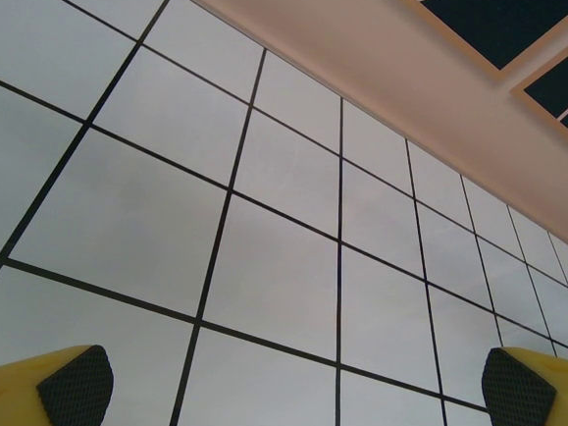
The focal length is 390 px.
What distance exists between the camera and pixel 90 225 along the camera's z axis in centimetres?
21.5

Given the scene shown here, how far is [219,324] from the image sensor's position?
22.5 cm

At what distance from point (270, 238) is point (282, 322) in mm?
62

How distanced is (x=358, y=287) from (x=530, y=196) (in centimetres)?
43.0

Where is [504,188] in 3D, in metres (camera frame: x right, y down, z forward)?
(0.327, -0.036, 0.565)

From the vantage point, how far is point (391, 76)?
0.46 m

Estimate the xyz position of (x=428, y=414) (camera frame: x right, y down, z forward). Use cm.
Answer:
(10.4, 14.6, 27.3)

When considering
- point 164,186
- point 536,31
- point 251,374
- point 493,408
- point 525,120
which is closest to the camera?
point 493,408

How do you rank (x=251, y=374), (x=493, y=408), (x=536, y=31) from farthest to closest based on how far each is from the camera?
(x=536, y=31)
(x=251, y=374)
(x=493, y=408)

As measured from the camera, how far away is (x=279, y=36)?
427 millimetres

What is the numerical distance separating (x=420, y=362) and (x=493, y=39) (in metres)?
0.35

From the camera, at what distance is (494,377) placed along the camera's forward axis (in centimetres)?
8.7

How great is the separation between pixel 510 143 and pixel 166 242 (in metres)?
0.48

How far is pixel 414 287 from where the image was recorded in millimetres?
339

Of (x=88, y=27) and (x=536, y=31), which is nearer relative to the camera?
(x=88, y=27)

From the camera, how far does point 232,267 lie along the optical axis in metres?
0.25

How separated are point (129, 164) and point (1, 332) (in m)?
0.12

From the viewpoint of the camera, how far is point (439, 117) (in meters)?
0.49

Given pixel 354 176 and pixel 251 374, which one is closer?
pixel 251 374

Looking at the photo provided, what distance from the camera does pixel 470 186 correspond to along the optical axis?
0.51 meters

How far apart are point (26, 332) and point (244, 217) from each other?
144 millimetres

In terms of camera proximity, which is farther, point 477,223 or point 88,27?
point 477,223

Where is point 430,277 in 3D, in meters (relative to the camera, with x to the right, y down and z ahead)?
(0.137, 0.060, 0.360)
